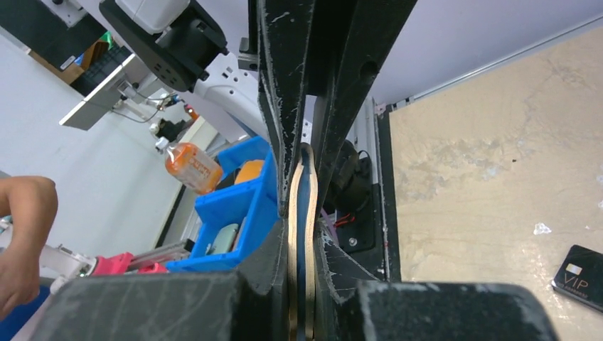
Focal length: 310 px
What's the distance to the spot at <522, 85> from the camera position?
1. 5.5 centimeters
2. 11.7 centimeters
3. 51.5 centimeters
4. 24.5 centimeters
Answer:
3
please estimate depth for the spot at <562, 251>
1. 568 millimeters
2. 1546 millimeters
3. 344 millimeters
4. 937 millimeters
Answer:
3
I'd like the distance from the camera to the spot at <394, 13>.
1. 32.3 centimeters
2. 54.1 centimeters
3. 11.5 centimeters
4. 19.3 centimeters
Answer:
3
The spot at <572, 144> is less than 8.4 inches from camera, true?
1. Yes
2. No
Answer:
2
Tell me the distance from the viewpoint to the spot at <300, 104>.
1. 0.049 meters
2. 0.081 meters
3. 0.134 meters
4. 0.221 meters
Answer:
3
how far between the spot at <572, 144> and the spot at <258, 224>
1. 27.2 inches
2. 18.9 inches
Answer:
2
